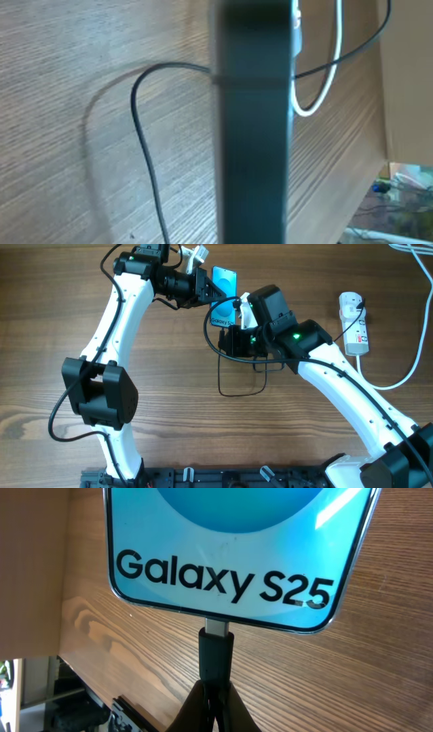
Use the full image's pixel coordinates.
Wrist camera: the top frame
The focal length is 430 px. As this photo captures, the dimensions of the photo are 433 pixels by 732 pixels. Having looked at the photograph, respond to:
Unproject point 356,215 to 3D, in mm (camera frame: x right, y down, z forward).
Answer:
(740, 491, 2207)

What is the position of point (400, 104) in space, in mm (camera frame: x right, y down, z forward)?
(386, -37, 866)

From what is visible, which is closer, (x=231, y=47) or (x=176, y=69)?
(x=231, y=47)

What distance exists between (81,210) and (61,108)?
78 mm

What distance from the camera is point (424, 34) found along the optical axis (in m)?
0.782

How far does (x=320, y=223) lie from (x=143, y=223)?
0.380 metres

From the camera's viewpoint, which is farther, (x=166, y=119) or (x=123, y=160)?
(x=166, y=119)

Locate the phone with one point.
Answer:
(256, 112)

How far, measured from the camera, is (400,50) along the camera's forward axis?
0.820 meters

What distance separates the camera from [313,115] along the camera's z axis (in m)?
0.625

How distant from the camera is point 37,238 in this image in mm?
308

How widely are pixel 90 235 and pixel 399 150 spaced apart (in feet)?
2.471

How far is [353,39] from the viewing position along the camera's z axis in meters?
0.730

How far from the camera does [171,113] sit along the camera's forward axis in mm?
399

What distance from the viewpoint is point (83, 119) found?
0.329m

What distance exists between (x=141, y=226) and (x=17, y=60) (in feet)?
0.560

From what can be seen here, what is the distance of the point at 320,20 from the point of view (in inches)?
24.57

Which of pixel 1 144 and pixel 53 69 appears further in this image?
pixel 53 69
